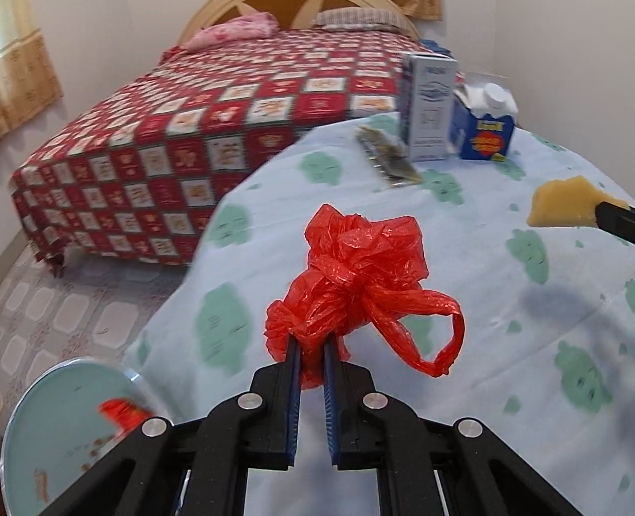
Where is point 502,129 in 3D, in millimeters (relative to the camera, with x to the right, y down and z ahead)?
(233, -163, 315)

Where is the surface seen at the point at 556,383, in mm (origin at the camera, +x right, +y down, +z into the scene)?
(167, 86, 154)

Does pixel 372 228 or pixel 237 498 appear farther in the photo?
pixel 372 228

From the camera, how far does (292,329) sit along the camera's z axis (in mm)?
113

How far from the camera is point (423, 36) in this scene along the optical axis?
6.061 ft

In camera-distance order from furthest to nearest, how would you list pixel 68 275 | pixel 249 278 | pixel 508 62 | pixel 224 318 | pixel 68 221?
1. pixel 508 62
2. pixel 68 275
3. pixel 68 221
4. pixel 249 278
5. pixel 224 318

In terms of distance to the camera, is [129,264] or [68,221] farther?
[129,264]

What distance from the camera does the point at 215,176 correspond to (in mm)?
639

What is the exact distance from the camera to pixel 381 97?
0.514 meters

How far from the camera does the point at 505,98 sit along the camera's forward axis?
11.05 inches

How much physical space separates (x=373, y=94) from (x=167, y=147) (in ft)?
1.461

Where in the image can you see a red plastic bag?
(356, 273)

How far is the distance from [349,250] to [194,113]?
2.014 ft

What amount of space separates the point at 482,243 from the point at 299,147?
0.241m

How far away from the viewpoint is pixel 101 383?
8.47 inches

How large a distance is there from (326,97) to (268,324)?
20.98 inches

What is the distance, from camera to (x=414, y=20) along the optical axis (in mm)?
1758

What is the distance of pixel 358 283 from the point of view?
119mm
